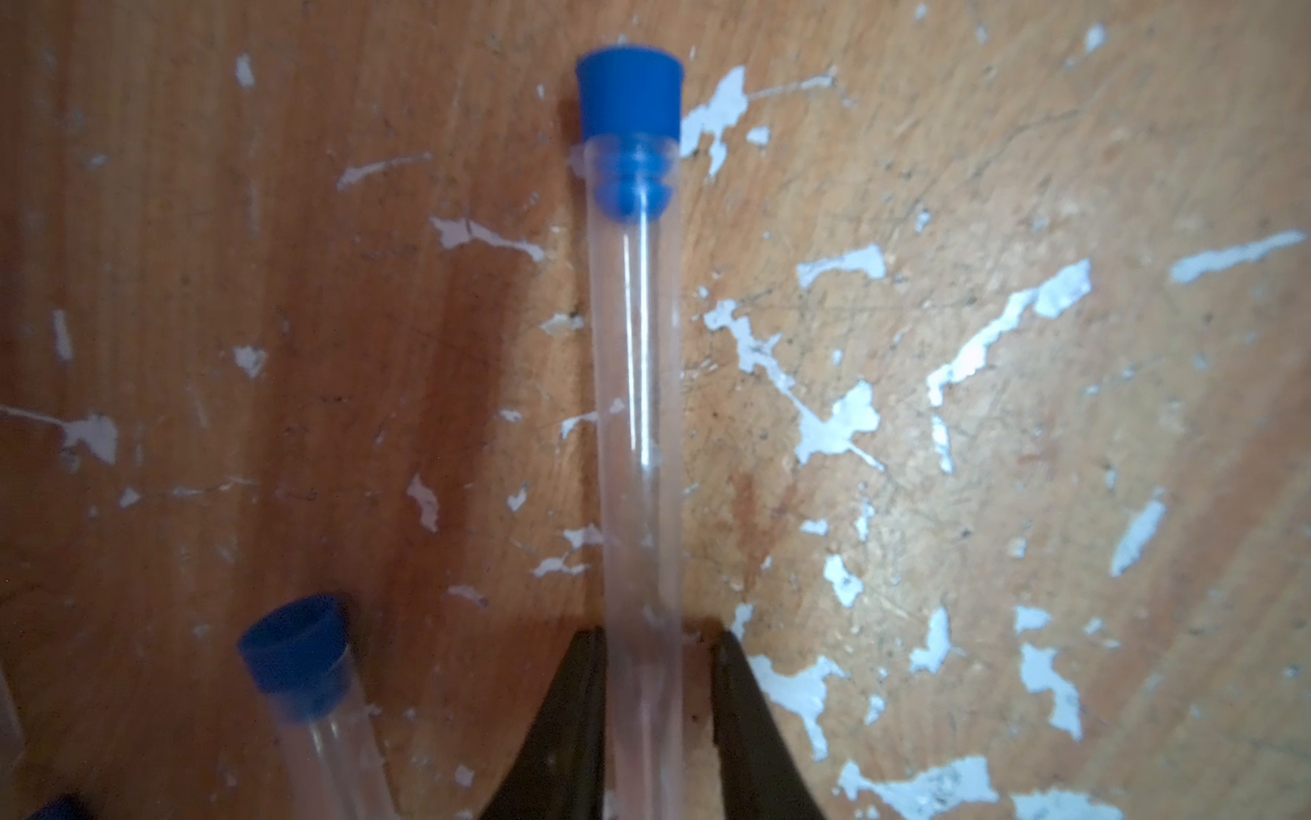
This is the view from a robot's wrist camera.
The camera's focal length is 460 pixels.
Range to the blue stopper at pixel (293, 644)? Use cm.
Around 8.8 centimeters.
